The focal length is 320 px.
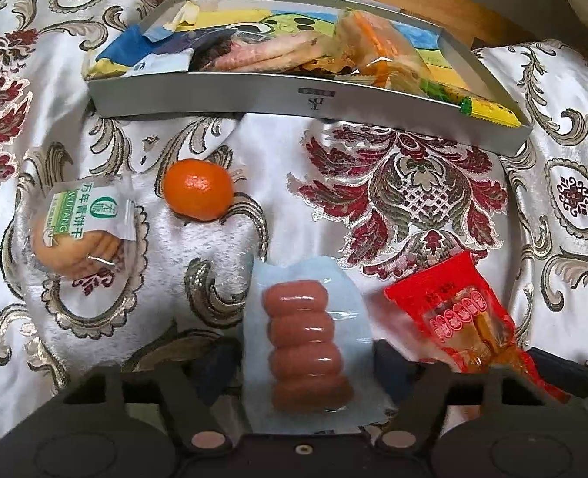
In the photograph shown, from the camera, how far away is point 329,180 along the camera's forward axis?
19.1cm

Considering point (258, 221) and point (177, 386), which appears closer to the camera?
point (177, 386)

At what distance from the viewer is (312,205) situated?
18.0 cm

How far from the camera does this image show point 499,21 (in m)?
0.335

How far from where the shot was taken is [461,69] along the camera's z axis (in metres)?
0.311

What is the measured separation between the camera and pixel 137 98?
197mm

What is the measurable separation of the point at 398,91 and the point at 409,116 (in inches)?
0.96

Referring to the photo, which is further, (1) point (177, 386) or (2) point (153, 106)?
(2) point (153, 106)

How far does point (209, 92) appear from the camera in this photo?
0.651 ft

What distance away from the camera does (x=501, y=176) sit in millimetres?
218

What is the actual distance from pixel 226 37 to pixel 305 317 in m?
0.273

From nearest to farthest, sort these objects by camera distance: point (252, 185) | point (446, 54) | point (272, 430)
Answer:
1. point (272, 430)
2. point (252, 185)
3. point (446, 54)

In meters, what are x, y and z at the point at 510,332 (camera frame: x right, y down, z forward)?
(0.126, 0.052, 0.152)

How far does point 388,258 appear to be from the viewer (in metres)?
0.182

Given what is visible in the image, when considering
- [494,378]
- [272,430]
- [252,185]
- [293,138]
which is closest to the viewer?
[494,378]

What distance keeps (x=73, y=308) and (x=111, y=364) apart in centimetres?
3.3

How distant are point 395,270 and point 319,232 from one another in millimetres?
49

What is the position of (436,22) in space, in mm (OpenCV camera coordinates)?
(196, -311, 352)

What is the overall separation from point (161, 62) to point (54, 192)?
10.9 cm

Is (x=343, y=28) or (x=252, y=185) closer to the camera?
(x=252, y=185)

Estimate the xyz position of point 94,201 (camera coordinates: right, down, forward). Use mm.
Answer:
(-99, -20, 139)

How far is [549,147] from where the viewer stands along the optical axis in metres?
0.233

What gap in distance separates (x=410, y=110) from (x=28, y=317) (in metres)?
0.265
